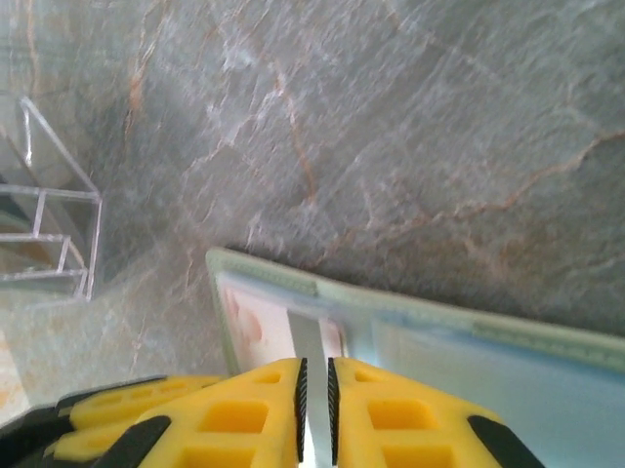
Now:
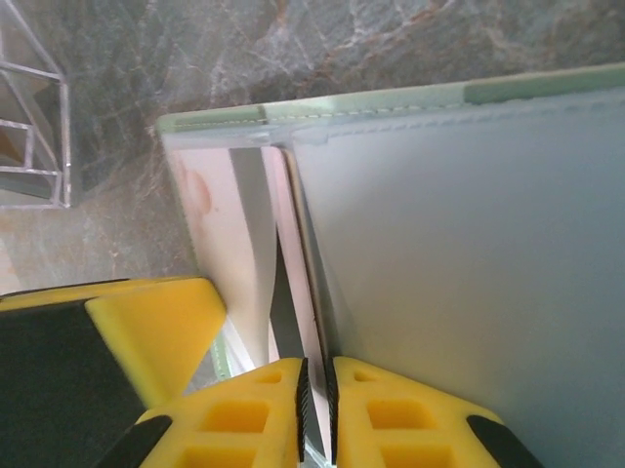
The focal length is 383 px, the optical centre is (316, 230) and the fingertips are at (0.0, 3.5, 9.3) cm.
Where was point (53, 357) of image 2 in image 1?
out of view
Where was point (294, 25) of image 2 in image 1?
[322, 205]
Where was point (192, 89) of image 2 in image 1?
[231, 229]
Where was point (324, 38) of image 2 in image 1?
[347, 218]
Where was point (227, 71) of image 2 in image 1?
[263, 224]
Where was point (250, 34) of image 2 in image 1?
[285, 203]
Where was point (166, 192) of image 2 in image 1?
[200, 301]
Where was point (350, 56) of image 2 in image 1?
[366, 234]
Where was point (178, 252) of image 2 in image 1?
[208, 351]
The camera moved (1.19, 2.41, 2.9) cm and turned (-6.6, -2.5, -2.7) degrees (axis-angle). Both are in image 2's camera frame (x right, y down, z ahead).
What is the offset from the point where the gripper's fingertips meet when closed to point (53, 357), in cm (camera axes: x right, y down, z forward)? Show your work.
In image 1: out of view, so can't triangulate
Depth by eye: about 8.5 cm
Right of the camera = (x - centre x) * depth / focal length = (53 - 316) * 8.5 / 383 = -5.8 cm
Down from the camera = (y - centre y) * depth / focal length = (357 - 230) * 8.5 / 383 = 2.8 cm
From the fingertips = (right, down, depth) - fingertips = (-5.8, 2.8, 8.5) - (0.0, 3.5, 9.3) = (-5.8, -0.7, -0.8) cm
Between the fingers? no
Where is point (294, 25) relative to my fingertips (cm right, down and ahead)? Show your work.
In image 1: (322, 205)
Lens distortion: small
Without the rotation = (322, 205) rotated by (6.6, 2.5, 2.7) degrees = (341, 161)
Disparity in y = 161 - 25 = 136 px
Pixels from centre = 161 - 230 = -69 px
Depth = (focal length * move down - pixels from centre * move ahead) / disparity = (383 * 2.41 - (-69) * 2.9) / 136 = (923.03 - (-200.1)) / 136 = 1123.13 / 136 = 8.3 cm
Right of the camera = (x - centre x) * depth / focal length = (294 - 316) * 8.3 / 383 = -0.5 cm
Down from the camera = (y - centre y) * depth / focal length = (25 - 230) * 8.3 / 383 = -4.4 cm
From the fingertips = (right, down, depth) - fingertips = (-0.5, -4.4, 8.3) - (0.0, 3.5, 9.3) = (-0.5, -7.9, -1.0) cm
Between the fingers? no
